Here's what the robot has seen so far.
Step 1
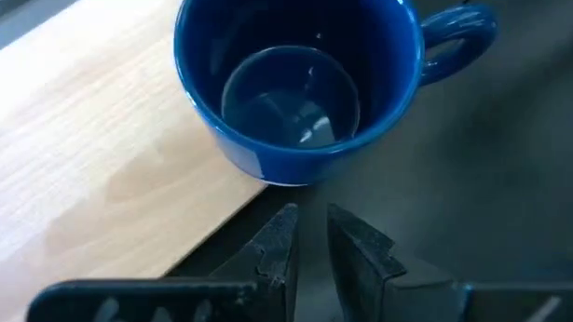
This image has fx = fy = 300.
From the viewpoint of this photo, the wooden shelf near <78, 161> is 19.2 centimetres away.
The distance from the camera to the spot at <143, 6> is 21.9 centimetres.
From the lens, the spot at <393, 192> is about 24.3 centimetres away.
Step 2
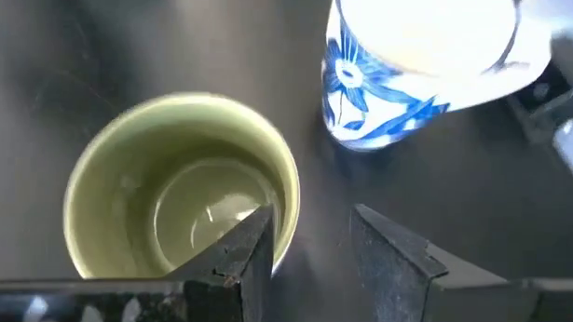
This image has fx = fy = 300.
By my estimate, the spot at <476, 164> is 23.3 centimetres from the camera.
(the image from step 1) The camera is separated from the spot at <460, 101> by 26.2 centimetres.
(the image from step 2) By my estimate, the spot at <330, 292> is 19.6 centimetres from the camera.
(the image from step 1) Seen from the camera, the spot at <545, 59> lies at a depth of 27.4 centimetres.
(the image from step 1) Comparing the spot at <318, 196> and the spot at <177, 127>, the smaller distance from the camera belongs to the spot at <177, 127>.
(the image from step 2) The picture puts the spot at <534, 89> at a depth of 24.2 centimetres.
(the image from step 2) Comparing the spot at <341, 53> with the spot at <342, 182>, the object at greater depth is the spot at <342, 182>.
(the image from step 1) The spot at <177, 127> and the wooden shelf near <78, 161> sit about 6.5 centimetres from each other.
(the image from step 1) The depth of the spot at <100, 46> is 21.0 centimetres.
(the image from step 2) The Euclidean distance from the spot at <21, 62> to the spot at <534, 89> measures 40.8 centimetres.
